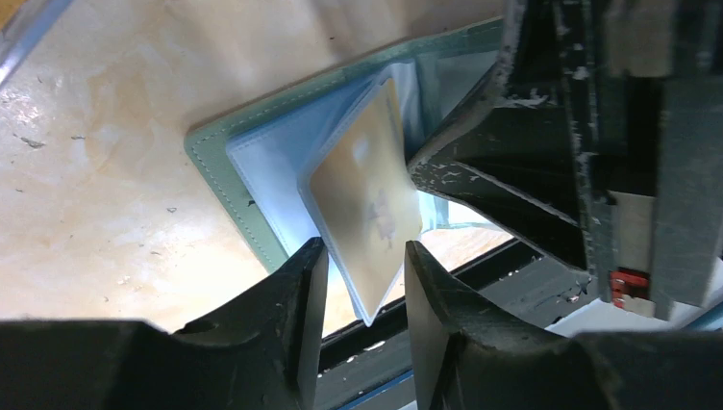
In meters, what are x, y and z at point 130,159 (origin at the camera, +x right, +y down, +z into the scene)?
(-0.075, -0.015, 0.134)

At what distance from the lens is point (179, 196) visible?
15.0cm

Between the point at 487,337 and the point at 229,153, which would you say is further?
the point at 229,153

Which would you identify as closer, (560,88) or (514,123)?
(560,88)

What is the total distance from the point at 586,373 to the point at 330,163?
100 mm

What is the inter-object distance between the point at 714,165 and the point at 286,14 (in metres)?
0.109

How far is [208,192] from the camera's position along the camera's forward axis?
15.3cm

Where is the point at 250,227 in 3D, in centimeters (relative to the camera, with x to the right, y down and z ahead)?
(-4.5, 0.9, 17.0)

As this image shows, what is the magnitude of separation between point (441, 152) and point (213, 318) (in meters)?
0.092

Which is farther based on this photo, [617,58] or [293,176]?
[293,176]

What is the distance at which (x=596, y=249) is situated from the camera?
9.8cm

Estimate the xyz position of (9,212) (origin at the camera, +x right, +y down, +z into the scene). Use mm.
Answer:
(-112, 2, 131)

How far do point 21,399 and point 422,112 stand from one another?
0.472ft

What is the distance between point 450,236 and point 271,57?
14.3cm

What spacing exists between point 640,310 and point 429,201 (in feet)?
0.323

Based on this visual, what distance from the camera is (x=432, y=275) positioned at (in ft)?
0.346

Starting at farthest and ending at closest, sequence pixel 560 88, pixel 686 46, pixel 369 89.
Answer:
pixel 369 89 → pixel 560 88 → pixel 686 46

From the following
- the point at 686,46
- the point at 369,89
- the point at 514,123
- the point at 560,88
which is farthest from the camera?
the point at 369,89

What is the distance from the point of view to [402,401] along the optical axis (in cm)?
35.3

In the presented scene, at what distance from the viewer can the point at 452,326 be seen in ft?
0.245

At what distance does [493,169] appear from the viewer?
0.131m

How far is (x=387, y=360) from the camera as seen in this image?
11.88 inches

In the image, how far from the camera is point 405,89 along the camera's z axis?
0.149m
